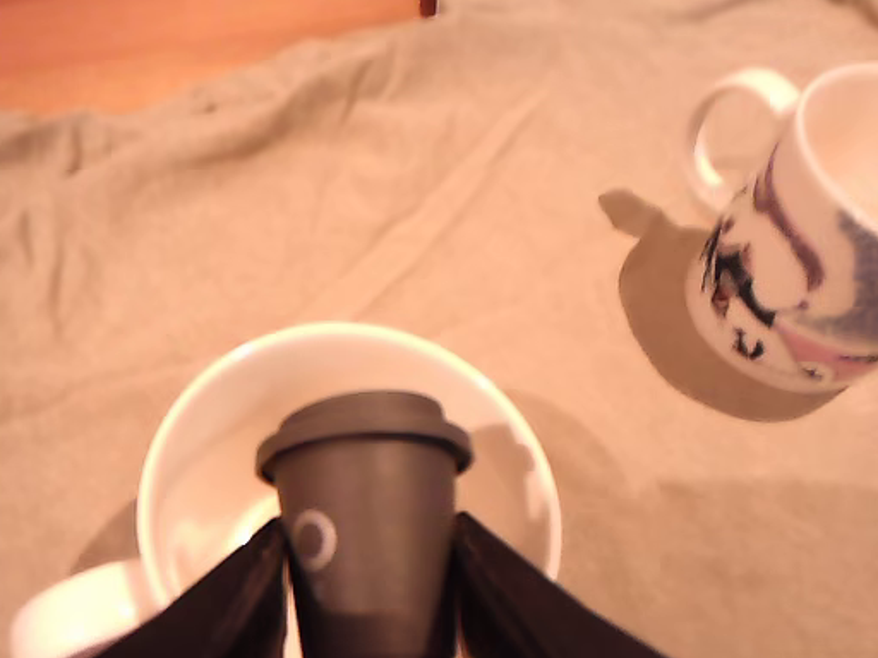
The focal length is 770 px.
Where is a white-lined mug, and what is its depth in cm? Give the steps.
Position in the image: (782, 285)
Edge pixels: (781, 76), (781, 386)
Size in pixels = 386 - 76 = 310 px
Physical size ≈ 10.1 cm
Distance from the camera = focal length × physical size / size in pixels = 770 × 10.1 / 310 = 25.1 cm
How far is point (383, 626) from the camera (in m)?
0.106
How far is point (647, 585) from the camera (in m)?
0.227
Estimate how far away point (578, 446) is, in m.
0.249
